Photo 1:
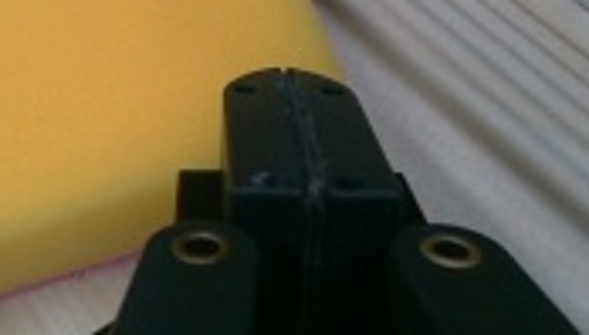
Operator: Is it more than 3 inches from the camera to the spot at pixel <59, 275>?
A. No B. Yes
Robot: B. Yes
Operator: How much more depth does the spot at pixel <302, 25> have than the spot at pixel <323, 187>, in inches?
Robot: 1.1 inches.
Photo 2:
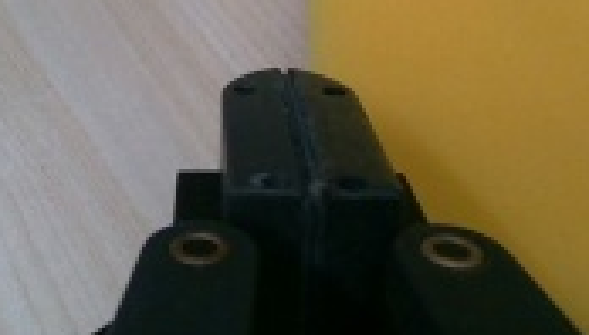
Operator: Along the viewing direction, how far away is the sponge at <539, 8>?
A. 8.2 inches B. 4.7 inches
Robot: B. 4.7 inches
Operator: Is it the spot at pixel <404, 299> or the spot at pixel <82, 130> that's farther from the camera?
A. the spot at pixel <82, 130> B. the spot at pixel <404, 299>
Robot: A. the spot at pixel <82, 130>
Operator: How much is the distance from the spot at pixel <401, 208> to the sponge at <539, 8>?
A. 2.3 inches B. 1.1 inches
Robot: A. 2.3 inches
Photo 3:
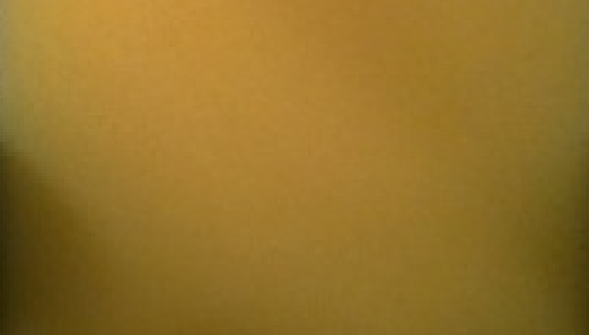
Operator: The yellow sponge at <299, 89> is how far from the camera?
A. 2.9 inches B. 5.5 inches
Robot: A. 2.9 inches
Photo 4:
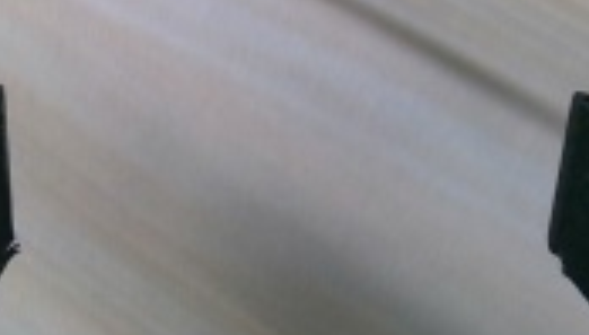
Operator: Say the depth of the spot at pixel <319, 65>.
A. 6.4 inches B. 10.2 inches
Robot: A. 6.4 inches
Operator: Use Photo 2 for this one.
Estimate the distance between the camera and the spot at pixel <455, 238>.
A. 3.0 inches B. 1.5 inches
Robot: A. 3.0 inches
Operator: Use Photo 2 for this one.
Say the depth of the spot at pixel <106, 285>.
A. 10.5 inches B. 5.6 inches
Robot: B. 5.6 inches
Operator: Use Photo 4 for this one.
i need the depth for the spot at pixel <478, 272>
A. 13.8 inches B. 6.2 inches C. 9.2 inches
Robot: B. 6.2 inches
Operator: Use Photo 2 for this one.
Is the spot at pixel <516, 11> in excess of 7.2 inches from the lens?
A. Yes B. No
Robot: B. No
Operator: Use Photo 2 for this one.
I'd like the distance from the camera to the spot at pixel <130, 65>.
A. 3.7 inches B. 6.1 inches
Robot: B. 6.1 inches
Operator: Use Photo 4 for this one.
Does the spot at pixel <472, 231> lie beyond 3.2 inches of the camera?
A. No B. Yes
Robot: B. Yes
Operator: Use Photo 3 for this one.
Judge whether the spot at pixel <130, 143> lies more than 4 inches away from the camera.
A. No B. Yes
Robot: A. No
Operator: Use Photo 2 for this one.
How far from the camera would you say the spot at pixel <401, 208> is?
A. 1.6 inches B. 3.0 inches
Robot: B. 3.0 inches
